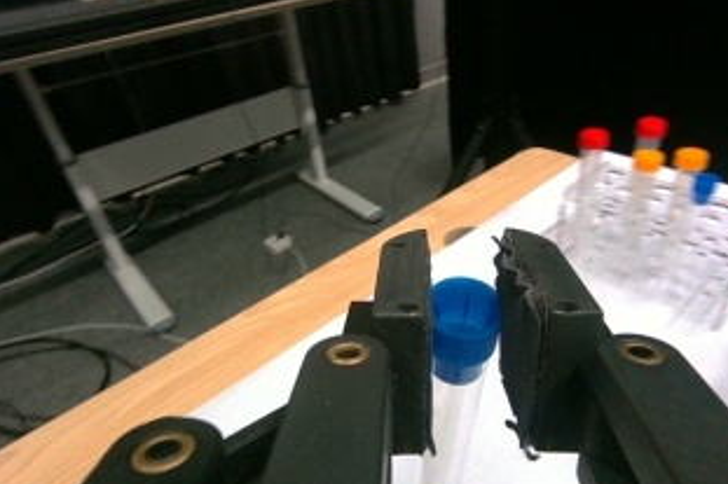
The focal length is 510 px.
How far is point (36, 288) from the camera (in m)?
1.582
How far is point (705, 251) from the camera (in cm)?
38.4
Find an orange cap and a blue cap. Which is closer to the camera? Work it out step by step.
Orange cap: pixel (691, 160), depth ≈ 38.8 cm
Blue cap: pixel (466, 302), depth ≈ 9.7 cm
Comparison: 9.7 < 38.8
Answer: blue cap
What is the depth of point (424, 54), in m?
2.708
